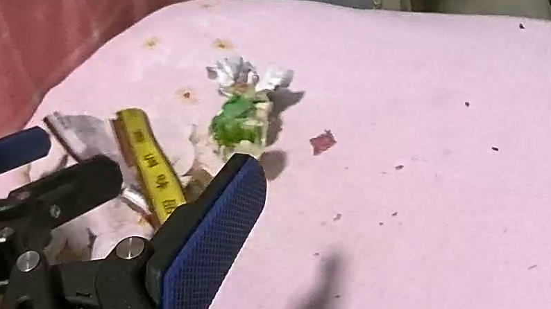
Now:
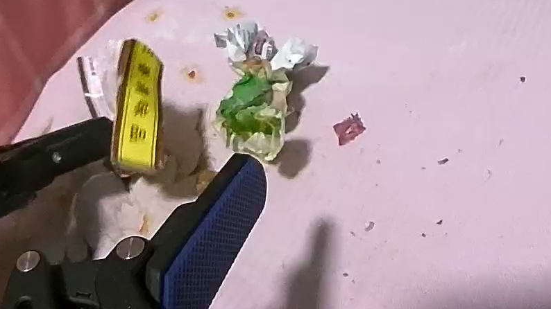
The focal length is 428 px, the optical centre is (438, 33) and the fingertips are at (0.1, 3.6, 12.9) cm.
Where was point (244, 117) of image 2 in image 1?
[232, 127]
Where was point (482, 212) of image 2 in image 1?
[431, 206]
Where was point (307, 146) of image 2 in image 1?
[285, 155]
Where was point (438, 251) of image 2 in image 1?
[396, 237]
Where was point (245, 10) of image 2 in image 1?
[233, 42]
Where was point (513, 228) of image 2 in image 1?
[456, 218]
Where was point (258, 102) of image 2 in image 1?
[244, 115]
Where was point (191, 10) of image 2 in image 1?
[183, 39]
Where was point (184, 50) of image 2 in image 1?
[179, 73]
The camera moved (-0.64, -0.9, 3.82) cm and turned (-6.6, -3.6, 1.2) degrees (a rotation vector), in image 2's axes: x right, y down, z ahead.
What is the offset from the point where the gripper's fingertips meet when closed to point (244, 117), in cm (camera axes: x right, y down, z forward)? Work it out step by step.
Match in image 1: (232, 127)
Lens distortion: too large to triangulate
Depth by eye ≈ 16.0 cm
Right of the camera ≈ -8.0 cm
Down from the camera ≈ 3.4 cm
From the fingertips = (right, down, depth) − fingertips = (-8.0, 3.4, 16.0) − (0.1, 3.6, 12.9) = (-8.1, -0.2, 3.1) cm
Would the fingertips close on that exact spot? no
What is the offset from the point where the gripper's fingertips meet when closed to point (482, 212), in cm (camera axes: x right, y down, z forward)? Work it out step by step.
Match in image 1: (431, 206)
Lens distortion: noticeable, but triangulation still works here
Without the rotation = (431, 206) rotated by (6.6, 3.6, -1.2) degrees = (461, 151)
Parallax in y = 151 − 212 = -61 px
Pixels from centre = 151 − 33 = 118 px
Depth = (focal length × move down − pixels from centre × move ahead) ÷ parallax = (428 × (-0.9) − 118 × 3.82) ÷ (-61) = (-385.2 − 450.76) ÷ (-61) = -835.96 ÷ (-61) = 13.7 cm
Right of the camera ≈ 1.5 cm
Down from the camera ≈ 6.1 cm
From the fingertips = (right, down, depth) − fingertips = (1.5, 6.1, 13.7) − (0.1, 3.6, 12.9) = (1.4, 2.5, 0.8) cm
Would the fingertips close on that exact spot? no
